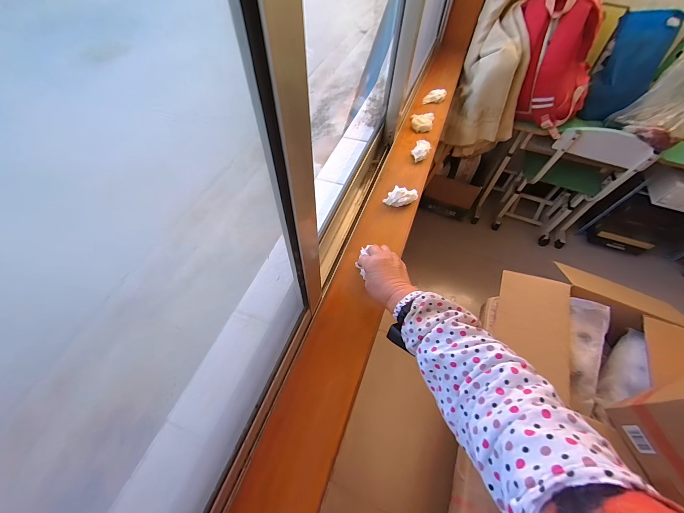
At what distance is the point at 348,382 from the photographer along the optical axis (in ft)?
1.593

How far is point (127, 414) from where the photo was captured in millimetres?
1186

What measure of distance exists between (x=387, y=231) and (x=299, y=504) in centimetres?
50.5

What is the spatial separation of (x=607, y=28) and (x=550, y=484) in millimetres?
1817

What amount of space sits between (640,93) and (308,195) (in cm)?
158.0

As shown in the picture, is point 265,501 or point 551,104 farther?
point 551,104

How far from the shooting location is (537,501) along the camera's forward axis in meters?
0.198

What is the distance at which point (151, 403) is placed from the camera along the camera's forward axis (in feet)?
4.076

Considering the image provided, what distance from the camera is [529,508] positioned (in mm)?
200

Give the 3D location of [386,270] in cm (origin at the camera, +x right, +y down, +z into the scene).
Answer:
(7.6, 2.4, 49.6)

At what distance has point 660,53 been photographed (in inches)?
44.40

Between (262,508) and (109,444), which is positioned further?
(109,444)

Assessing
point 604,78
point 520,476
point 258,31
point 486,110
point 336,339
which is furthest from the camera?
point 604,78

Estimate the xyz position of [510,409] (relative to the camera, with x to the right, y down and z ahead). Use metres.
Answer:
(0.156, 0.141, 0.270)

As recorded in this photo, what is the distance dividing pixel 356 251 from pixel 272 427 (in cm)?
35.0

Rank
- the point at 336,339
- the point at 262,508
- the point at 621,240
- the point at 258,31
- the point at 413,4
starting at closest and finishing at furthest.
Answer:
1. the point at 258,31
2. the point at 262,508
3. the point at 336,339
4. the point at 413,4
5. the point at 621,240

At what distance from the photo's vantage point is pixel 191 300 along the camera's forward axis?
144.9cm

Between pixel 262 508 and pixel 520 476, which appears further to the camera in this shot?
pixel 262 508

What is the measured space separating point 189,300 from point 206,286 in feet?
0.326

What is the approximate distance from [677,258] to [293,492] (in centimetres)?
249.4

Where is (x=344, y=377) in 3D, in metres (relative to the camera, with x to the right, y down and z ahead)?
(0.004, 0.202, 0.488)

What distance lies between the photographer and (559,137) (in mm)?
1217

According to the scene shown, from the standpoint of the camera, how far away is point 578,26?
1.023 m
